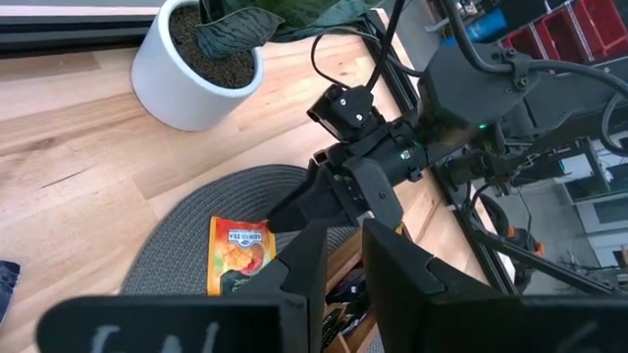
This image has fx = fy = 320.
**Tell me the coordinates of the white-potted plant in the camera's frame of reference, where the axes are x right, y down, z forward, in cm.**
(-9.3, -8.7, 24.8)

